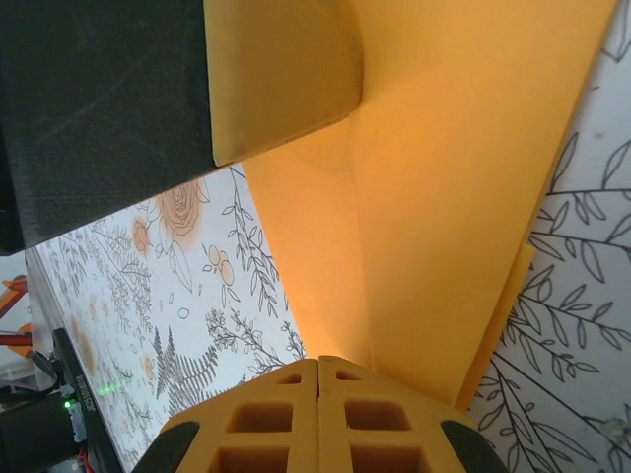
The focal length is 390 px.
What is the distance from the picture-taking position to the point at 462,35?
0.069 metres

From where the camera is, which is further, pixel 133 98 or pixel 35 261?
pixel 35 261

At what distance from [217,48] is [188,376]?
16.8cm

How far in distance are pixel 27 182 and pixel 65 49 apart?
0.071 feet

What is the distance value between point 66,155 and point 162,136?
0.049ft

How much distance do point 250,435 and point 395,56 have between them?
7.5 cm

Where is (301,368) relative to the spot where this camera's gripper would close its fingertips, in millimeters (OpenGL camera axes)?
(-4, 5, 9)

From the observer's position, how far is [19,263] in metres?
0.575

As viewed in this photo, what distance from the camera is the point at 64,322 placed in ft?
1.347

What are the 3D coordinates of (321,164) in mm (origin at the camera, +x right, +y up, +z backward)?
(1, 18, -100)

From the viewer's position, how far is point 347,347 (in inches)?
4.11

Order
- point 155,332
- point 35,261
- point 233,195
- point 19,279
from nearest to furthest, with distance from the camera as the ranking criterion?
point 233,195 → point 155,332 → point 35,261 → point 19,279

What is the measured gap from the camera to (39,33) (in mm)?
56

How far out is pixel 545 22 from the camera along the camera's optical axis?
0.061 meters

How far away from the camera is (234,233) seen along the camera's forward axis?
0.140 meters

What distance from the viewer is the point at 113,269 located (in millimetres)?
253

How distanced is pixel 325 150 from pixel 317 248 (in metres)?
0.027

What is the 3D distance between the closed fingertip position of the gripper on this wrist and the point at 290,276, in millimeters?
34

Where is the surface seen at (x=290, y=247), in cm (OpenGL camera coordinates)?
(-0.8, -0.4, -11.6)

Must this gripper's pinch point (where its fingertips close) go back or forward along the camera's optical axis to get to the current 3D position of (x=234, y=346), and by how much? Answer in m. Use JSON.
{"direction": "forward", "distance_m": 0.058}

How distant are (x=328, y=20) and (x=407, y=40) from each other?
0.053 ft

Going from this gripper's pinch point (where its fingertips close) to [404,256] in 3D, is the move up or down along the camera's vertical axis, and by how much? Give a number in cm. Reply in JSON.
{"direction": "up", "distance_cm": 2.9}

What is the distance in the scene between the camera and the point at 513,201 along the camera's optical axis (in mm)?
69

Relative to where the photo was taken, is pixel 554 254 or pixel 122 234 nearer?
pixel 554 254

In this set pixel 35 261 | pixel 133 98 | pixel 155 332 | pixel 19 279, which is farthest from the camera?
pixel 19 279

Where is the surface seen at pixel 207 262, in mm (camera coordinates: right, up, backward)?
(-44, -11, -158)
